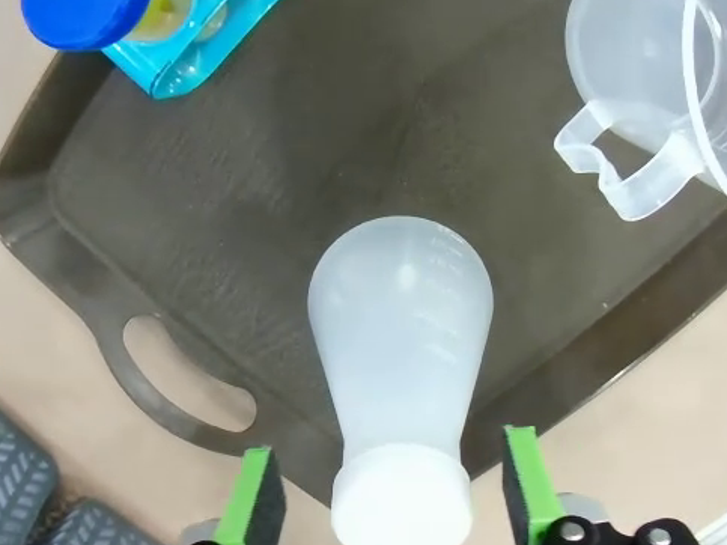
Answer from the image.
> Which is more close to camera, pixel (476, 505) or pixel (348, 222)?
pixel (348, 222)
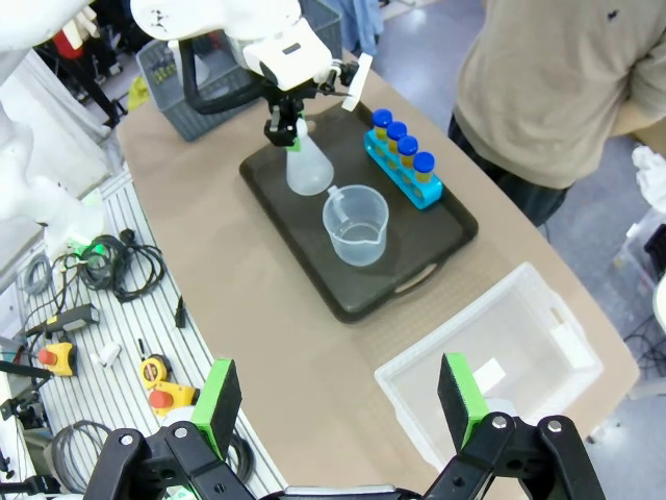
> Which is more close to camera, pixel (533, 48) or pixel (324, 136)?
pixel (533, 48)
